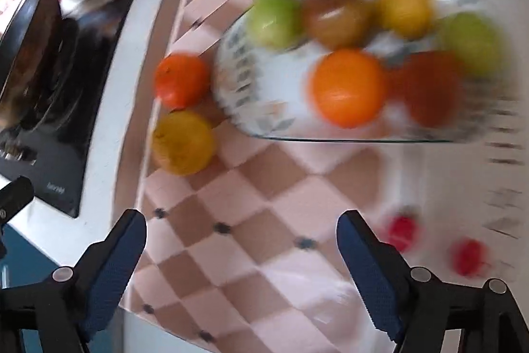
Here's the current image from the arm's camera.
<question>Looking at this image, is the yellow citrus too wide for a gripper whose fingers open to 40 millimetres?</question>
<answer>yes</answer>
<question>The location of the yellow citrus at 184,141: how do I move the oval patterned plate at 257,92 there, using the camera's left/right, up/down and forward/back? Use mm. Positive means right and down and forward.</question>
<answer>(-66, +46, -26)</answer>
